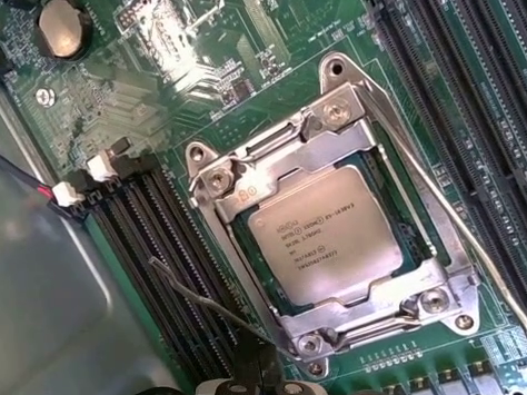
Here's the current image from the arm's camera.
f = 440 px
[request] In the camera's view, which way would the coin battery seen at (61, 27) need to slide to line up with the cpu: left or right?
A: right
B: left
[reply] A: right
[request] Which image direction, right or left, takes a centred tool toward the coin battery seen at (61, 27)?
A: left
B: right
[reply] A: left
